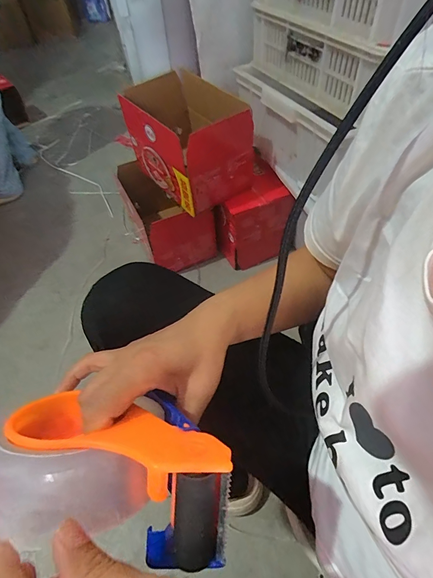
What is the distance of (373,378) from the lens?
0.634 ft

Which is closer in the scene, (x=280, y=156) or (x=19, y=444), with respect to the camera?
(x=19, y=444)

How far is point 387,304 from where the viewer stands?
190 millimetres

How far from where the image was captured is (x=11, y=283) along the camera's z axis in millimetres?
1104

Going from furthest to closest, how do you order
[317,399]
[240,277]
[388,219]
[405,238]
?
[240,277] → [317,399] → [388,219] → [405,238]

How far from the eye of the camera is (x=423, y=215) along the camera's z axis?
178 millimetres

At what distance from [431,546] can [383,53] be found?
0.619 metres

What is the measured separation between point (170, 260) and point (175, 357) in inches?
28.30

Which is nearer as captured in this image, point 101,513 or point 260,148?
point 101,513

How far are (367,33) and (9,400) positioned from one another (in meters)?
1.030

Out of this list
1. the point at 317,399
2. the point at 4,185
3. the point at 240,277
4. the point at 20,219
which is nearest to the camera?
the point at 317,399

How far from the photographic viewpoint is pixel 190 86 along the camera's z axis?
0.875 meters

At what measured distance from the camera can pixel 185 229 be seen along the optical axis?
2.962 feet

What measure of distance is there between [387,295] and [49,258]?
3.841 ft

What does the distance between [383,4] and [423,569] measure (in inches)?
25.27

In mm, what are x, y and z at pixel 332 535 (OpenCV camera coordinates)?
(100, 213, 292)

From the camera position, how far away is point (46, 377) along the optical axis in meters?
0.854

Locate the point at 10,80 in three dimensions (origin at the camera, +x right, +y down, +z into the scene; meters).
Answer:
(-1.120, -1.134, 1.838)

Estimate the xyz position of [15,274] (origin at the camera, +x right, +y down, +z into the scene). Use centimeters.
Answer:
(-66.4, -4.6, 111.6)

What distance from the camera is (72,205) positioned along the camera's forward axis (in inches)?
49.53

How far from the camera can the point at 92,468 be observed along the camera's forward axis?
18.7 centimetres

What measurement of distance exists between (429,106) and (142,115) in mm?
762

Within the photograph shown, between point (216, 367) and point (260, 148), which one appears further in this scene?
point (260, 148)
